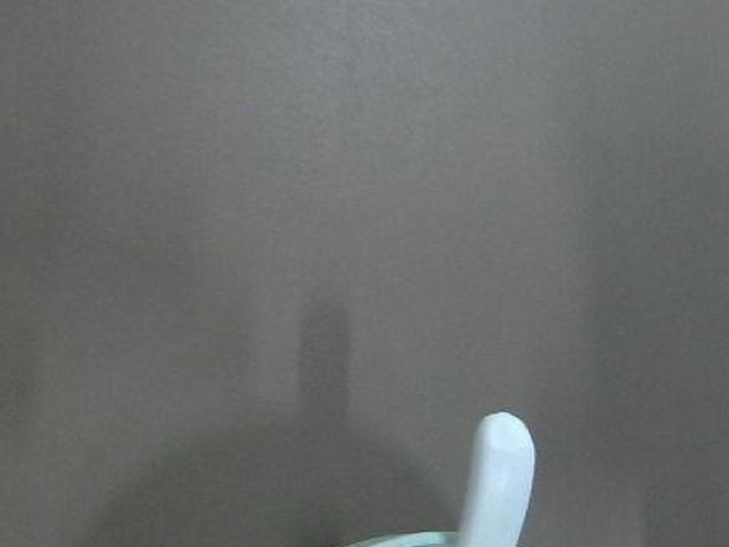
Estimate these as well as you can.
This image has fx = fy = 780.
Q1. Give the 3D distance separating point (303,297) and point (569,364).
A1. 11.1 centimeters

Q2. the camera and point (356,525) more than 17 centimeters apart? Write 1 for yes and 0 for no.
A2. 1

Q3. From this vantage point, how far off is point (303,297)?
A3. 26.3 centimeters

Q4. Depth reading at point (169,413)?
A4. 24.3 centimeters

